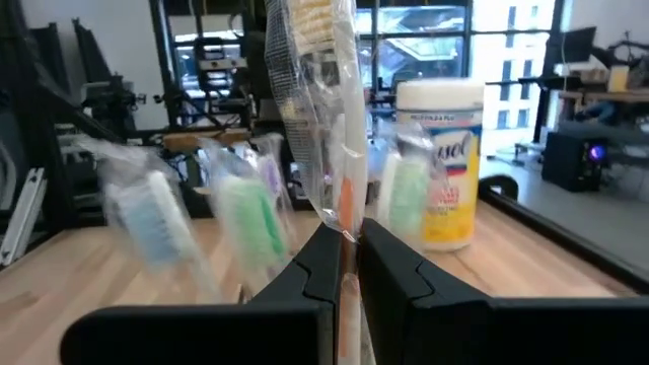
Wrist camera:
Q1. Given the spot at x=598, y=239 and the spot at x=395, y=41, return the one farther from the camera.
A1. The spot at x=395, y=41.

Q2. depth of the spot at x=611, y=154
(in feet) Roughly is fine. Spell it out.
A2. Nine feet.

Q3. I want to know how far the spot at x=154, y=145 is from the camera. (in feet) Roughly is fine. Spell it out.
A3. Five feet.

